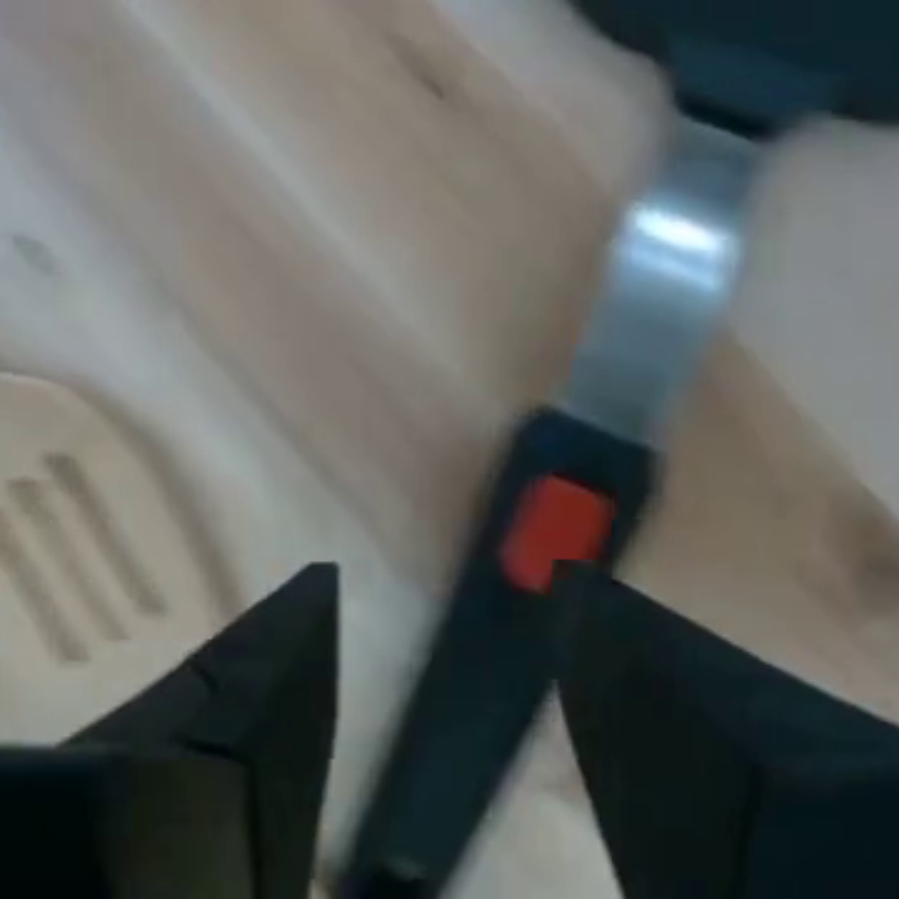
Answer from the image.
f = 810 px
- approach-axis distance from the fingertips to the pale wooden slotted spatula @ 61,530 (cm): 7
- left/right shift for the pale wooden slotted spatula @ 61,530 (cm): left by 8
